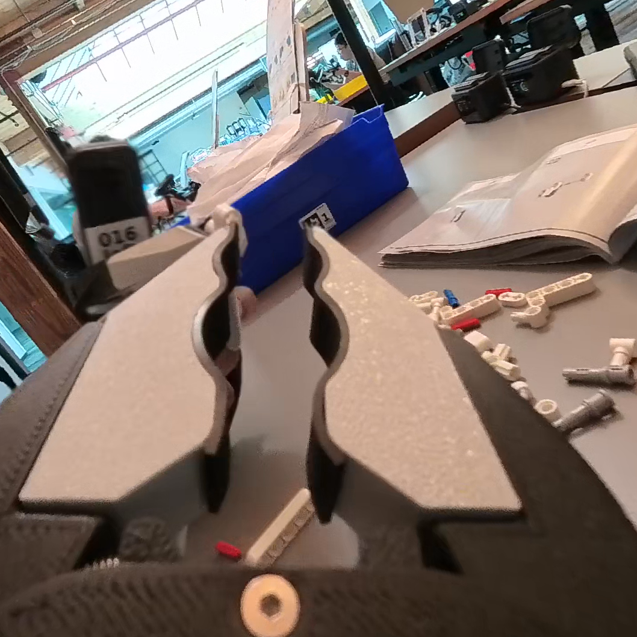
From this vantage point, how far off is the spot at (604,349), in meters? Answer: 0.22 m
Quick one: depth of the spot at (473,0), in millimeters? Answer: 2258 mm
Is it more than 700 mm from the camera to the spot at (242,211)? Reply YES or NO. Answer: NO
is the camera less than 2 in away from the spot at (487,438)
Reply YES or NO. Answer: NO
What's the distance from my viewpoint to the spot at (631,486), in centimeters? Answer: 17 cm
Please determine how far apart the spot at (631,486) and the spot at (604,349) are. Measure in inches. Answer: 3 in
